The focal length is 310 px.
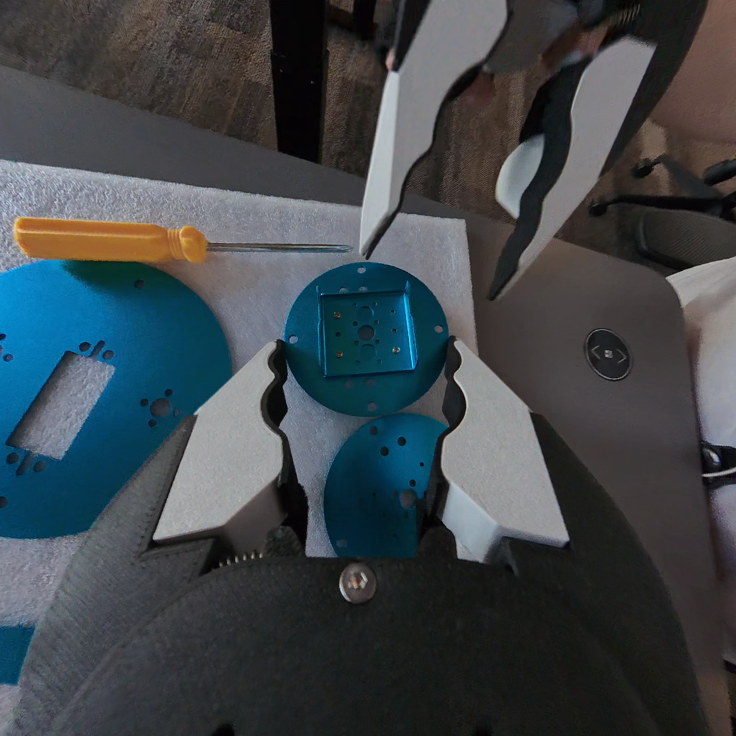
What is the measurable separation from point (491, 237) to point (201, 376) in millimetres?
190

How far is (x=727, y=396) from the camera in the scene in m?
0.193

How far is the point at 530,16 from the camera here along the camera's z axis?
0.391ft

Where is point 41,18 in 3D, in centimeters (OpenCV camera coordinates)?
(-101.9, -108.9, 96.3)

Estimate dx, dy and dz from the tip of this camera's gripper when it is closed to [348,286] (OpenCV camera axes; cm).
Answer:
(-0.9, -2.7, 0.3)

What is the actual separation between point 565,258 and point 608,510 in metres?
0.197

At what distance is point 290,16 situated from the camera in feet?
1.377

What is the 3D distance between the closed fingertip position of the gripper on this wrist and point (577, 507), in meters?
0.108

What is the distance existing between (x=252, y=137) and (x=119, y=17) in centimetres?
60.1

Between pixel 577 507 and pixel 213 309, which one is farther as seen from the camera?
pixel 213 309

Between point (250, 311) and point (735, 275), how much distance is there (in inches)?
13.87

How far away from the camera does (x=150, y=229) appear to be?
0.139m

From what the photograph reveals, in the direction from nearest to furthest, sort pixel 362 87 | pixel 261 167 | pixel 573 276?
1. pixel 261 167
2. pixel 573 276
3. pixel 362 87

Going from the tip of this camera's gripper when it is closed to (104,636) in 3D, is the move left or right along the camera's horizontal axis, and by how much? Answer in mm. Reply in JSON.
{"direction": "left", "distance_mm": 40}

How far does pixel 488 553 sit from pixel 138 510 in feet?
0.242

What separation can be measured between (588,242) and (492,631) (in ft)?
5.026

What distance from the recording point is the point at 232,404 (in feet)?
0.307

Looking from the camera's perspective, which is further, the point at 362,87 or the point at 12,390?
the point at 362,87

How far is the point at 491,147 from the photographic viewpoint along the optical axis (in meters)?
1.227

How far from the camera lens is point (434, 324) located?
0.153 metres

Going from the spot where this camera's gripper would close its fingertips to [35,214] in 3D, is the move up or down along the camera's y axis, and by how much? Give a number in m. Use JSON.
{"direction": "up", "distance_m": 0.059}

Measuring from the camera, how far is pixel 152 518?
0.064m

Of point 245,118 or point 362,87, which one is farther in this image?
point 362,87

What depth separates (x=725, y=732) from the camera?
15.3cm

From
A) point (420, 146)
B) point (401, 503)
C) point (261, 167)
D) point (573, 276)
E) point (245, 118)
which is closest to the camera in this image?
point (420, 146)

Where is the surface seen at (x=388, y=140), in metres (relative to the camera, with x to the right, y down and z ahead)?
(0.008, -0.089, 0.120)

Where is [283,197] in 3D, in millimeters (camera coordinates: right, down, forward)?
(-49, -98, 178)
